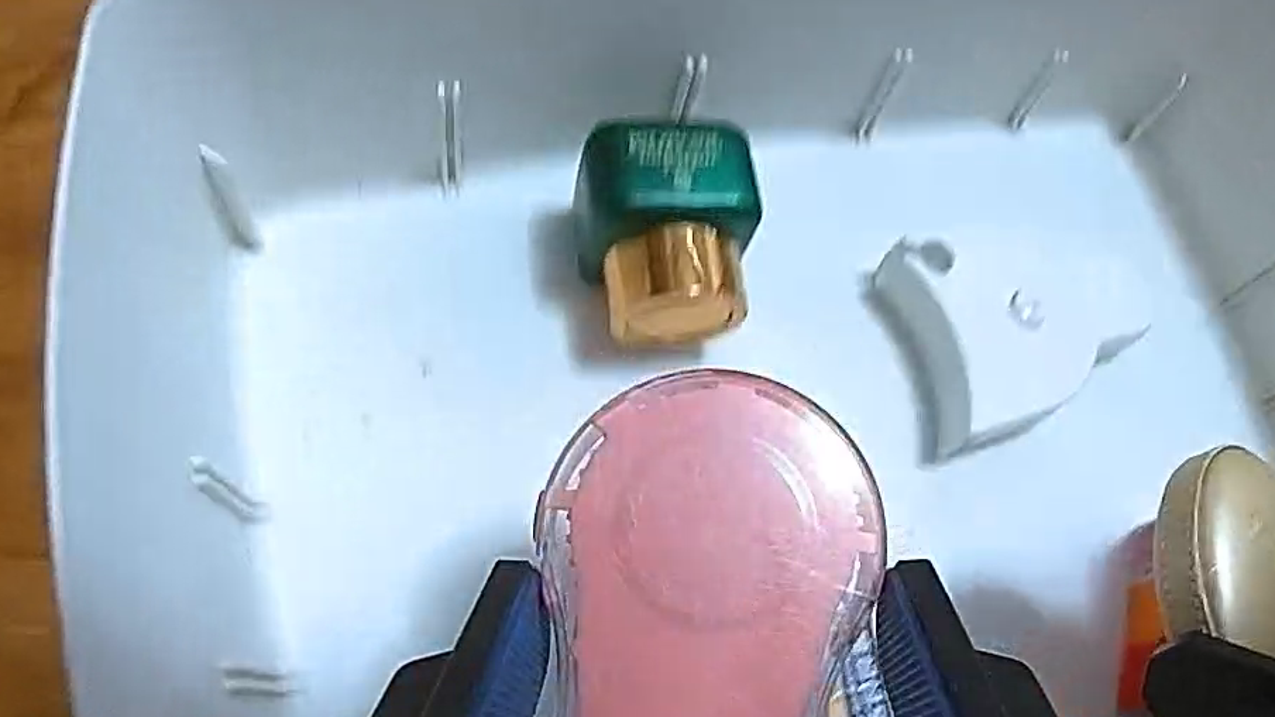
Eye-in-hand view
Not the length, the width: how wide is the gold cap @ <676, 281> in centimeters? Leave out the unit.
2.9
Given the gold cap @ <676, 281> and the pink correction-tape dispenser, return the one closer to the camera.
pink correction-tape dispenser
